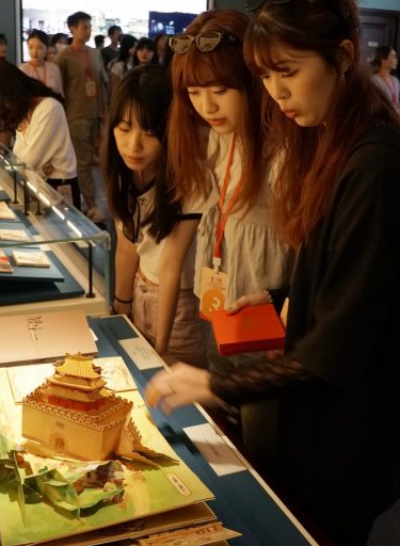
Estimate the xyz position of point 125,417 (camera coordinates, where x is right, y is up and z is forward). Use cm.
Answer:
(-13, -24, 129)

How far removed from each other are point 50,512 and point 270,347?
536 mm

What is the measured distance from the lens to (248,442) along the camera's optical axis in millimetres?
1664

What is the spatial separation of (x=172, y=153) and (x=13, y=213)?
0.57m

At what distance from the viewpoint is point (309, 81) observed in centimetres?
127

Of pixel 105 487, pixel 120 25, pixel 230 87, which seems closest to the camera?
pixel 105 487

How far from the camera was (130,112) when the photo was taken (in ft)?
6.58

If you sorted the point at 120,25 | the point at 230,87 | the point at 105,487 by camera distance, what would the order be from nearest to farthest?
the point at 105,487
the point at 230,87
the point at 120,25

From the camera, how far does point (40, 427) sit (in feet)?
4.21

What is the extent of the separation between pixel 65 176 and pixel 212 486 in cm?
367

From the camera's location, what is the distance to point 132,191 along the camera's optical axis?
219 centimetres

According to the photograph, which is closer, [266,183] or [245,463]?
[245,463]

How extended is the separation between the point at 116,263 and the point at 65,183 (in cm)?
247

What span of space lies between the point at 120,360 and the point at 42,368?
0.55ft

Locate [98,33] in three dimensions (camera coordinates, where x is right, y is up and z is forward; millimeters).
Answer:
(-1771, 4187, 13407)

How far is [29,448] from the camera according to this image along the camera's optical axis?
4.19 ft

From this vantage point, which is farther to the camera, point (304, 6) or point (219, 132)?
point (219, 132)

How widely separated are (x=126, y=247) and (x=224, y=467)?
1135 mm

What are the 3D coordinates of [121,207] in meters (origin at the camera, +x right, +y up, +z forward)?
(-0.23, 0.19, 2.19)

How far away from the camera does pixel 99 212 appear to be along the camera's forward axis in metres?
6.92

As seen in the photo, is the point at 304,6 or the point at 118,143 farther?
the point at 118,143

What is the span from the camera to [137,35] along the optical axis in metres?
13.5

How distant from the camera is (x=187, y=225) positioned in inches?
84.2
